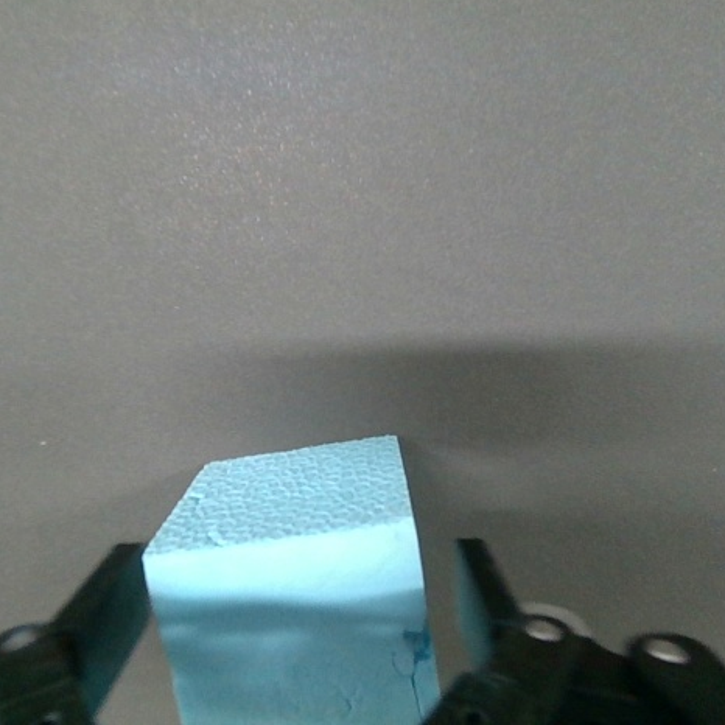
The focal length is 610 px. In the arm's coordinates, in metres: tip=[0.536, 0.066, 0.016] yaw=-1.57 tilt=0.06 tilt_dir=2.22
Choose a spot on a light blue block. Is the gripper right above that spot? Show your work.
Light blue block: pixel (282, 565)
Spot straight below the gripper: (303, 586)
Offset right in the image ~ 0.002 m
Offset up in the image ~ 0.027 m
Image right, in the arm's axes = (cos(yaw), sin(yaw)) = (cos(-1.57), sin(-1.57)) = (0.001, -1.000)
Image up, in the arm's axes = (-sin(yaw), cos(yaw)) = (1.000, 0.001)
Move = offset right * image right + offset up * image up = 0.002 * (0.001, -1.000) + 0.027 * (1.000, 0.001) = (0.027, -0.002) m
Target = tip + move = (0.536, 0.066) + (0.027, -0.002) = (0.563, 0.064) m
Distance to move = sqrt(0.027**2 + (-0.002)**2) = 0.027 m
Lined up (within 0.02 m)? 0.027 >= 0.02, so no
